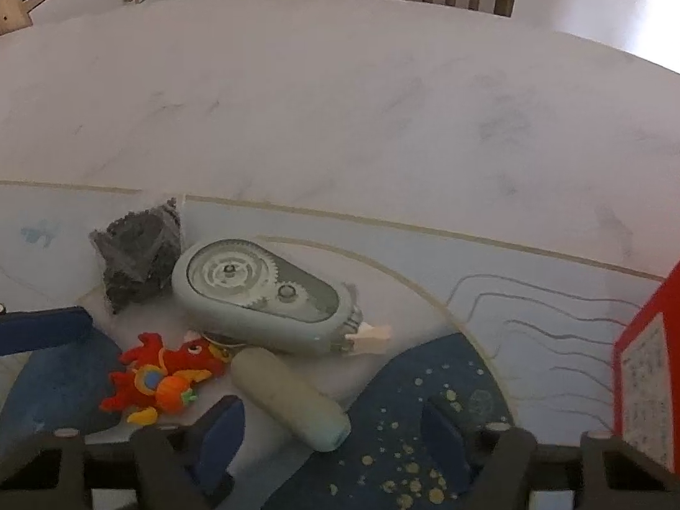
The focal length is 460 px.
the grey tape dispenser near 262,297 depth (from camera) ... 18.9 cm.
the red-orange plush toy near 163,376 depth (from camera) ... 17.9 cm.
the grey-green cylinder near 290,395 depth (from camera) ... 16.6 cm.
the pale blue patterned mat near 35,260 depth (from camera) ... 23.5 cm.
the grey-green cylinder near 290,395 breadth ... 1.9 cm.
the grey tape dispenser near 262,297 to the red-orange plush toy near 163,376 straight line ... 5.3 cm.
